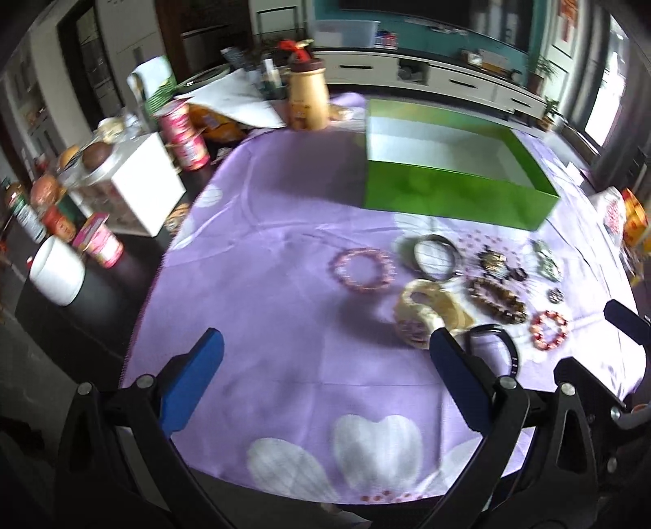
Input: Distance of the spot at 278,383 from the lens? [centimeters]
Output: 19.6
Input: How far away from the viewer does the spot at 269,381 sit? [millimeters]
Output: 197
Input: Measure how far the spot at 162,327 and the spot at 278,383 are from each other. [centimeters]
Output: 14.6
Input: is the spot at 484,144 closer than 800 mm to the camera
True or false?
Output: true
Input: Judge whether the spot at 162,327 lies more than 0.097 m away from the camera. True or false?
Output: true
